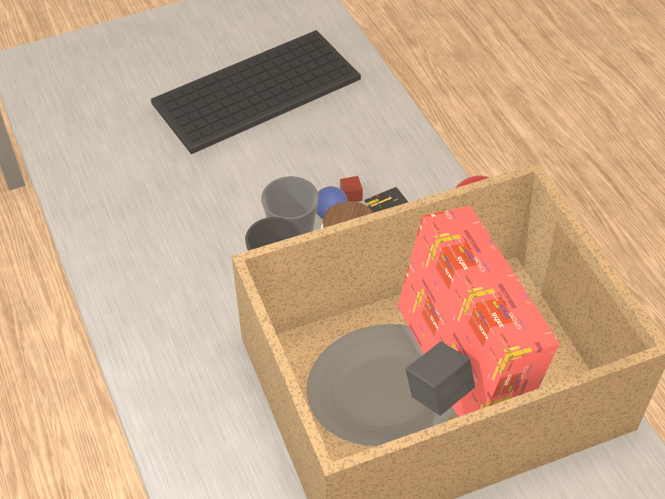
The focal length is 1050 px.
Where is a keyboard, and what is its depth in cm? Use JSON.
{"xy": [253, 91], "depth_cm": 161.2}
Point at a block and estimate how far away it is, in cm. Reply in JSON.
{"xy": [440, 377], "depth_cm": 110.4}
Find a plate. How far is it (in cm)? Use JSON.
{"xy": [369, 387], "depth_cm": 127.1}
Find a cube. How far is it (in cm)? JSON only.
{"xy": [352, 188], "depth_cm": 147.2}
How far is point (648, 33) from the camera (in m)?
2.942
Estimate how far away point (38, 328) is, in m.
2.317
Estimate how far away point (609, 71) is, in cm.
284.2
